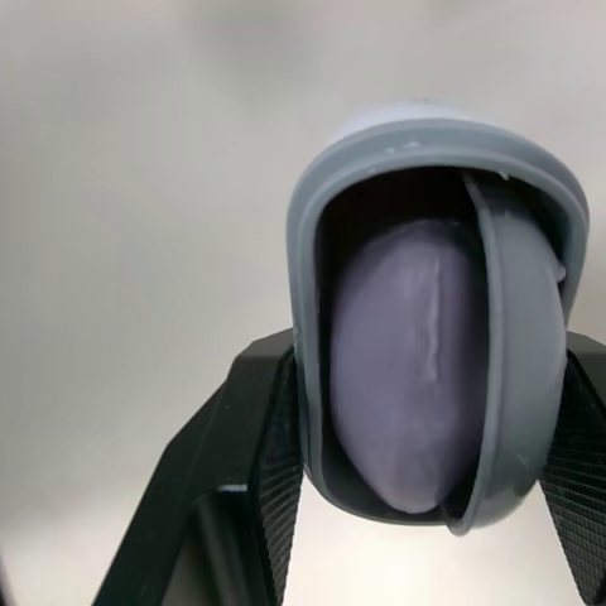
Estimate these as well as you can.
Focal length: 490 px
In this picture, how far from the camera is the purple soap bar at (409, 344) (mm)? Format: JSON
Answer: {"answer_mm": 60}
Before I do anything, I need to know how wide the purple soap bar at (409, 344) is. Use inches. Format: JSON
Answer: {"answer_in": 0.8}
